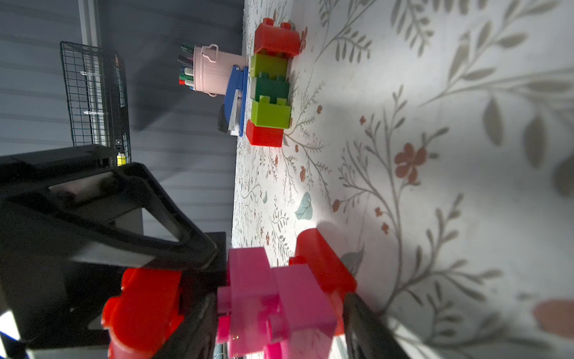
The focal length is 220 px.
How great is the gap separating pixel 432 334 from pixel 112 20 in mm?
802

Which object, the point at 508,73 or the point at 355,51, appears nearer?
the point at 508,73

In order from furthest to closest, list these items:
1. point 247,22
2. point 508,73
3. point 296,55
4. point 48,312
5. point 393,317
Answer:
1. point 247,22
2. point 296,55
3. point 48,312
4. point 393,317
5. point 508,73

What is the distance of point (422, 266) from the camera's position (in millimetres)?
71

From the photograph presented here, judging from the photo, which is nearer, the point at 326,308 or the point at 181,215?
the point at 326,308

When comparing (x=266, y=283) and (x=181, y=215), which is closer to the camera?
(x=266, y=283)

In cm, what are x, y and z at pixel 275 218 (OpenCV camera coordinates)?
(-1.3, 4.0, 24.0)

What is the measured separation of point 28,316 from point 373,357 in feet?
0.510

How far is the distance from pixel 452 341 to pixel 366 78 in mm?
95

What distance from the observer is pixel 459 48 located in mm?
62

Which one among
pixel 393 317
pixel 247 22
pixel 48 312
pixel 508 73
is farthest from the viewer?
pixel 247 22

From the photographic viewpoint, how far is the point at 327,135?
13.4 centimetres

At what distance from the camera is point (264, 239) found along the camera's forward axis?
0.946 ft

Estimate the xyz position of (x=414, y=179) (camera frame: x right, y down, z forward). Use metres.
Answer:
(0.043, 0.000, 0.075)

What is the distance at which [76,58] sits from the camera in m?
0.505

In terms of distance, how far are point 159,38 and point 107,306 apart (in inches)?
27.13

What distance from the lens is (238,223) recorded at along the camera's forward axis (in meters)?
0.587

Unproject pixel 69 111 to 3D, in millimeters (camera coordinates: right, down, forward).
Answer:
(-432, -126, 427)

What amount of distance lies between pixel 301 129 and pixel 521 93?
0.133m

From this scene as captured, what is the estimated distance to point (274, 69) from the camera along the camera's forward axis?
210 millimetres

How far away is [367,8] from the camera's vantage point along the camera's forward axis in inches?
4.00

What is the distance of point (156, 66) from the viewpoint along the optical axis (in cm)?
59.9

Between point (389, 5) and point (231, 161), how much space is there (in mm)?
682
